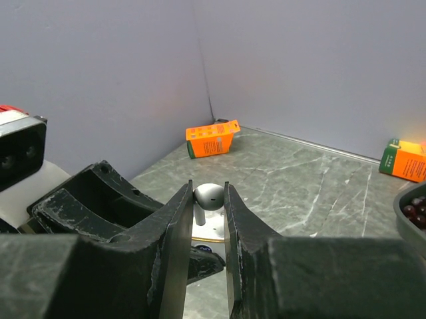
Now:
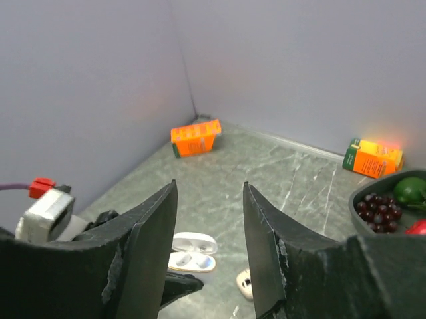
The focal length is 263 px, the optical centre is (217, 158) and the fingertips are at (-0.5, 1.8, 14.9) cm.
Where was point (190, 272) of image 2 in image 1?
[204, 242]
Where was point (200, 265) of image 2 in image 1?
[218, 231]
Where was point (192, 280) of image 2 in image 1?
[208, 254]
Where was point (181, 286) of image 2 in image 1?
[193, 264]
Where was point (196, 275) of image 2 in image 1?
[213, 247]
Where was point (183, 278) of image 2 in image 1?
[194, 251]
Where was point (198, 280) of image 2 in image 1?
[216, 255]
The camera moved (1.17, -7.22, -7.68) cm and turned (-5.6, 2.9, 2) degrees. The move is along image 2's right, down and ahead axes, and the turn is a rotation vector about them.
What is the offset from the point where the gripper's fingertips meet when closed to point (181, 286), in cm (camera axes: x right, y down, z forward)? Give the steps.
In image 1: (193, 264)
Lens distortion: small
Corrected for the turn = (193, 264) rotated by (5.6, -2.9, -2) degrees = (184, 237)
Disparity in y = 237 − 286 = -49 px
Pixels from centre = 237 − 158 = 79 px
Depth = (focal length × move down − pixels from centre × move ahead) ÷ disparity = (263 × (-7.22) − 79 × (-7.68)) ÷ (-49) = (-1898.86 − (-606.72)) ÷ (-49) = -1292.14 ÷ (-49) = 26.4 cm
Right of the camera = (x − centre x) × depth ÷ focal length = (181 − 217) × 26.4 ÷ 263 = -3.6 cm
Down from the camera = (y − centre y) × depth ÷ focal length = (286 − 158) × 26.4 ÷ 263 = 12.8 cm
From the fingertips = (right, down, depth) − fingertips = (-3.6, 12.8, 26.4) − (-0.5, 1.8, 14.9) = (-3.1, 11.0, 11.5) cm
Between the fingers? no
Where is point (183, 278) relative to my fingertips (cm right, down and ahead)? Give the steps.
In image 1: (194, 251)
Lens distortion: small
Corrected for the turn = (194, 251) rotated by (5.6, -2.9, -2) degrees = (184, 224)
Disparity in y = 224 − 278 = -54 px
Pixels from centre = 224 − 158 = 66 px
Depth = (focal length × move down − pixels from centre × move ahead) ÷ disparity = (263 × (-7.22) − 66 × (-7.68)) ÷ (-54) = (-1898.86 − (-506.88)) ÷ (-54) = -1391.98 ÷ (-54) = 25.8 cm
Right of the camera ≈ -3.4 cm
Down from the camera ≈ 11.9 cm
From the fingertips = (right, down, depth) − fingertips = (-3.4, 11.9, 25.8) − (-0.5, 1.8, 14.9) = (-2.9, 10.1, 10.9) cm
Between the fingers? no
